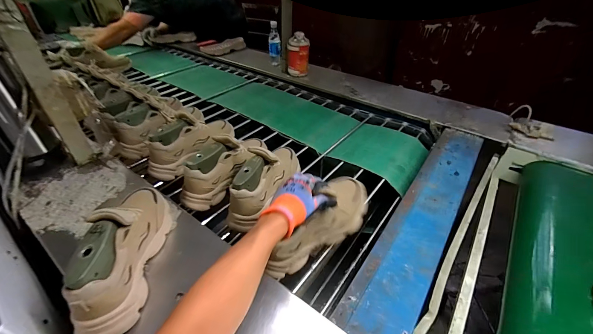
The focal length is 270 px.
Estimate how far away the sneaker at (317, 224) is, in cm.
58.4
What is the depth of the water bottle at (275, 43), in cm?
140.1
